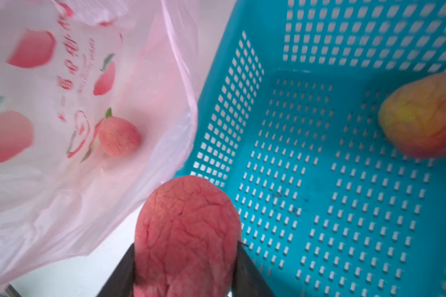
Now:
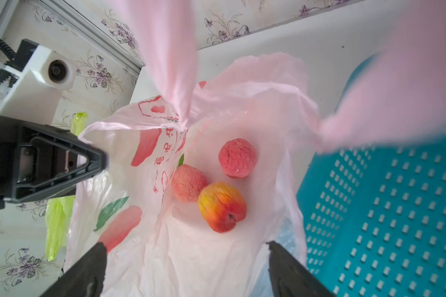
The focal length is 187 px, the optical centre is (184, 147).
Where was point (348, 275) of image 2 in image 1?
[244, 183]
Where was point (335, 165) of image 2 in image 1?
[226, 81]
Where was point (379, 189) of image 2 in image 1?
[264, 112]
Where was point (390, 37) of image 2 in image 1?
out of view
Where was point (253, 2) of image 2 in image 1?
out of view
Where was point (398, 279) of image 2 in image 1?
[275, 176]
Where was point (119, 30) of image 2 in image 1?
out of view
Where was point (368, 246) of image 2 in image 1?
[258, 158]
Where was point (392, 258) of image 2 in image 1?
[271, 162]
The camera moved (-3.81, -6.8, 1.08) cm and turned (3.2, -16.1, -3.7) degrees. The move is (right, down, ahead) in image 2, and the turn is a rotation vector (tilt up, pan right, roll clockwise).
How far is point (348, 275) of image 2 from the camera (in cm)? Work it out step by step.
Same point in image 1: (244, 183)
Lens distortion: small, but non-square pixels can throw off triangulation
Depth by eye ~ 21.2 cm
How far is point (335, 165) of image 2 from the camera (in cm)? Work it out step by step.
Same point in image 1: (226, 81)
Lens distortion: small, but non-square pixels can throw off triangulation
Depth by eye ~ 17.9 cm
